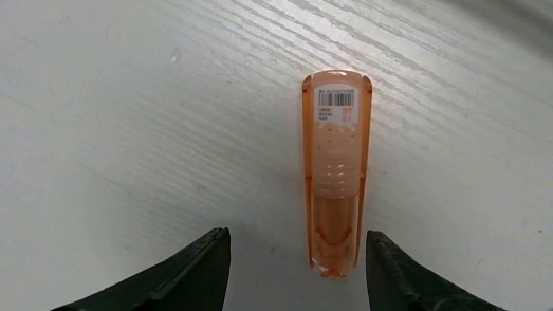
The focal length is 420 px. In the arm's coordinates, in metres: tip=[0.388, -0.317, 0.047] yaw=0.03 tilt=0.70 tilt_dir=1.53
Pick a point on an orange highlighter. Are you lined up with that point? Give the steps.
Orange highlighter: pixel (336, 174)
Where the gripper would land, going straight down: (294, 218)
Gap right in the image ≈ 0.017 m
Gap up in the image ≈ 0.021 m
Image right, in the arm's axes = (cos(yaw), sin(yaw)) = (cos(0.03), sin(0.03)) = (1.000, 0.030)
Image up, in the arm's axes = (-sin(yaw), cos(yaw)) = (-0.030, 1.000)
Move = gap right * image right + gap up * image up = 0.017 * (1.000, 0.030) + 0.021 * (-0.030, 1.000) = (0.016, 0.022) m
New position = tip + move = (0.388, -0.317) + (0.016, 0.022) = (0.404, -0.295) m
Length of the move = sqrt(0.016^2 + 0.022^2) = 0.027 m
Lined up (within 0.02 m)? 0.027 >= 0.02, so no
